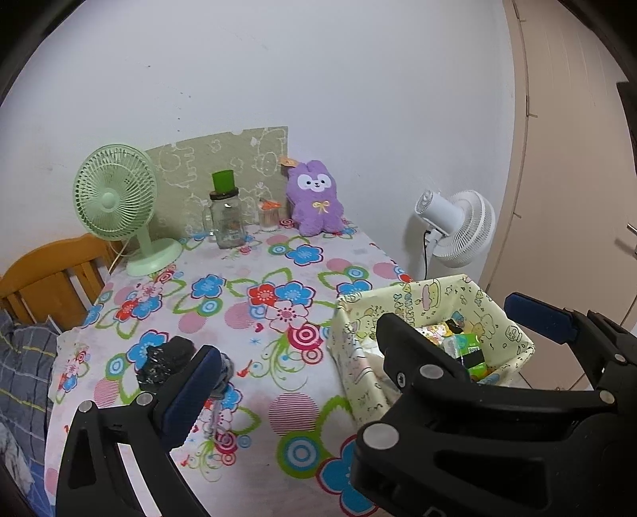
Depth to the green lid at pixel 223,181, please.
492 millimeters
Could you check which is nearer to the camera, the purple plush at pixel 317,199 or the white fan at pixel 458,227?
the purple plush
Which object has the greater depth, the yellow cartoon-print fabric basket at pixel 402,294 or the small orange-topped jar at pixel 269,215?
the small orange-topped jar
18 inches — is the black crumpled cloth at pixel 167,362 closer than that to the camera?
yes
